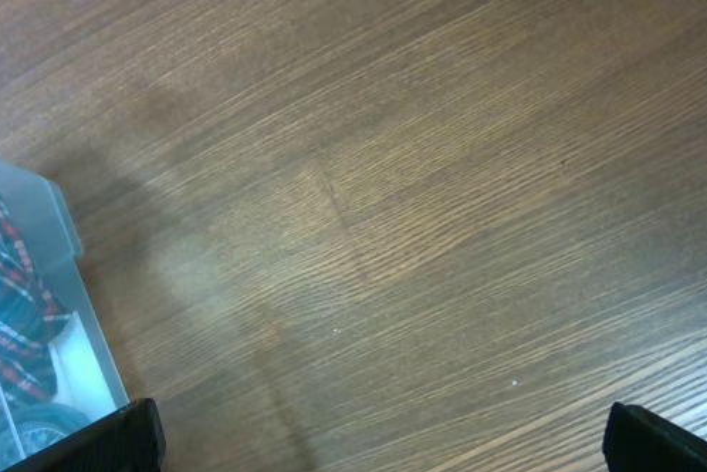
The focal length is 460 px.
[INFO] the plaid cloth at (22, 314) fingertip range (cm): 29.3
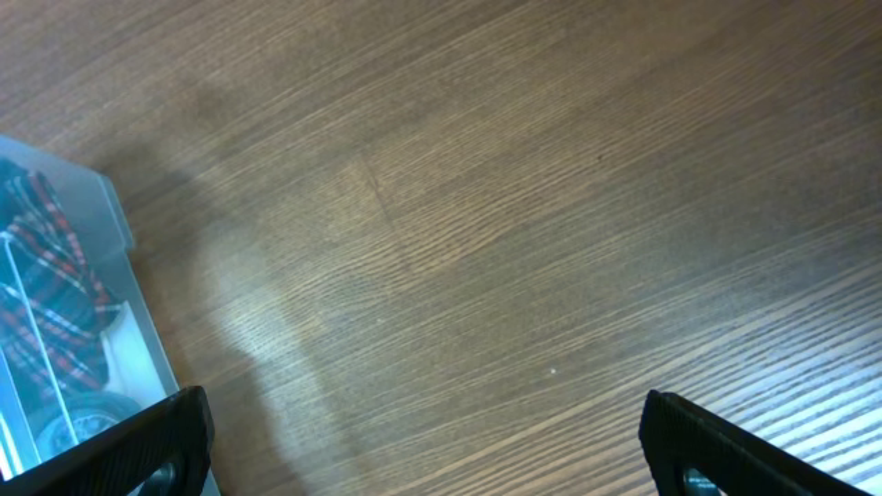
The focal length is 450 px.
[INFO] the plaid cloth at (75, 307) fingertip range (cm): 29.3
